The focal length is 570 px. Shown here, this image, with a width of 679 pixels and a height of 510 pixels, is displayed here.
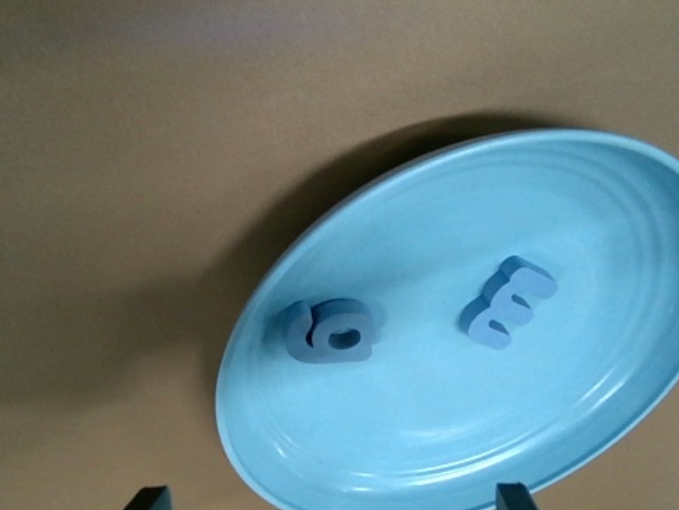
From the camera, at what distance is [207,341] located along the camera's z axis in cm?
20.1

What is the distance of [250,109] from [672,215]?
0.492 feet

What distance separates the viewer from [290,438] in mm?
223

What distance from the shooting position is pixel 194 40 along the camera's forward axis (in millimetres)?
147

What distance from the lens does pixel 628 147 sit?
16.0 cm

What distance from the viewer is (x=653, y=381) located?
0.784 ft

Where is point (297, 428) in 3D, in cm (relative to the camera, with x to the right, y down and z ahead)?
(-1.7, 6.9, 22.3)

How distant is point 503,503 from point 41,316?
0.484 ft

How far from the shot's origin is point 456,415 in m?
0.247

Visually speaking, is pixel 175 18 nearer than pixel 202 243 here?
Yes

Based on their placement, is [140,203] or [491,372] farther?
[491,372]

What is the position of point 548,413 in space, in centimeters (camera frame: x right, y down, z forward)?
(9.7, 7.4, 25.4)

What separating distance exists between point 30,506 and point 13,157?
0.153 metres

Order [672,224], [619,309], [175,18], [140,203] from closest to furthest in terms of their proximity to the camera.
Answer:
[175,18], [140,203], [672,224], [619,309]

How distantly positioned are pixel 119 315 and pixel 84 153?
0.056m

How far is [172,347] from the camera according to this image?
0.200 m

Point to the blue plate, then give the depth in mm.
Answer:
[562,404], 252 mm

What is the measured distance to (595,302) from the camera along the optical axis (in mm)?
227
